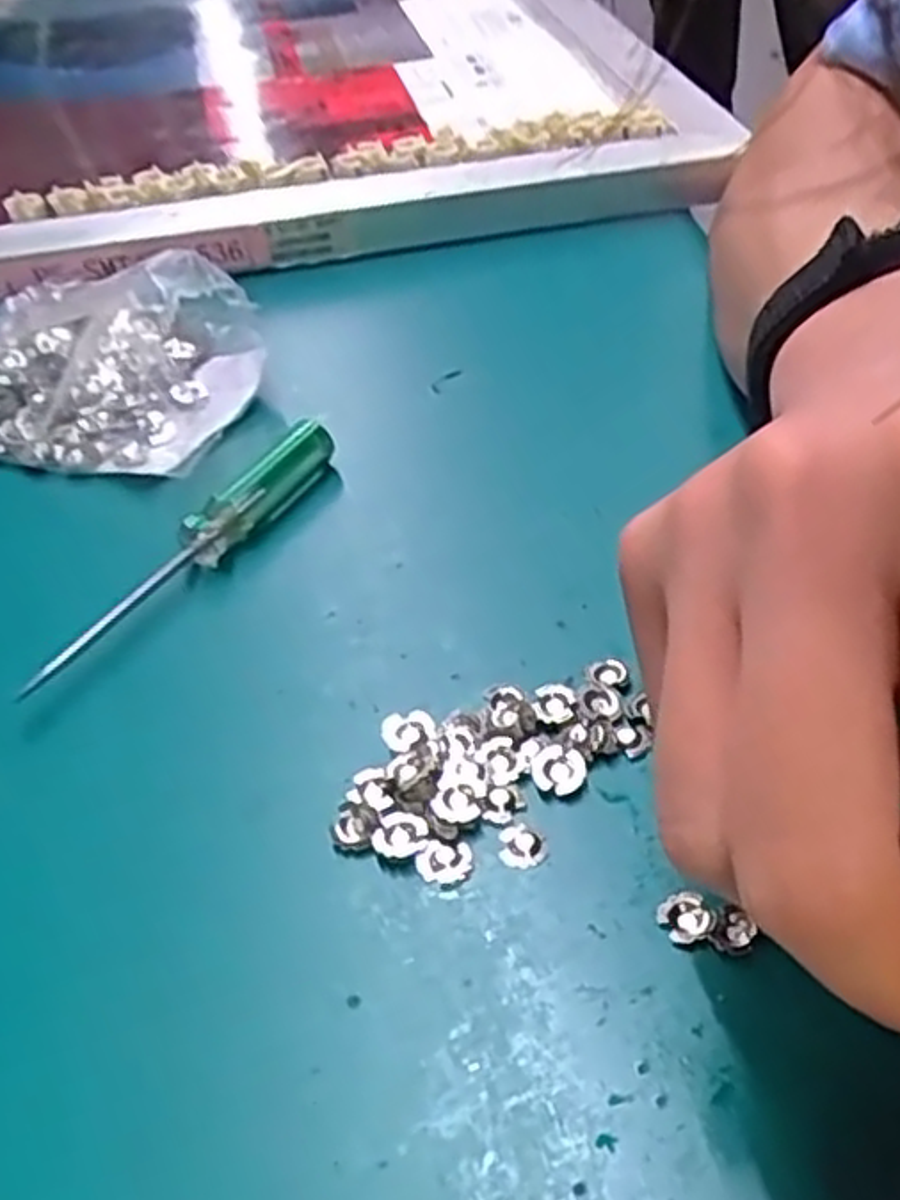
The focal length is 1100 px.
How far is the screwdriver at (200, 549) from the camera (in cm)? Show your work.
Edges: (24, 698), (330, 433)
Actual size across the line of sight ≈ 10.7 cm
Size in pixels = sqrt((330 - 24)^2 + (698 - 433)^2) = 405 px
Distance = focal length * actual size / size in pixels = 1100 * 10.7 / 405 = 29.1 cm
